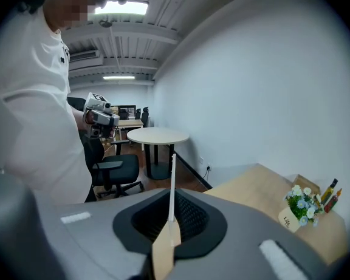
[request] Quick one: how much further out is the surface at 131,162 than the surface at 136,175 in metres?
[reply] 0.17 m more distance.
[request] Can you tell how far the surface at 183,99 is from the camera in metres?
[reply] Close to 1.85 m.
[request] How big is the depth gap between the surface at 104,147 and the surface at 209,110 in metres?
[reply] Looks like 1.49 m.
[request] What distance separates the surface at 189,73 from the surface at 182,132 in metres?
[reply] I'd say 1.15 m.
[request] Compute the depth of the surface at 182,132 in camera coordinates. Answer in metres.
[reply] It's roughly 1.56 m from the lens.
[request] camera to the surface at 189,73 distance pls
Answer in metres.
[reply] I'd say 1.53 m.
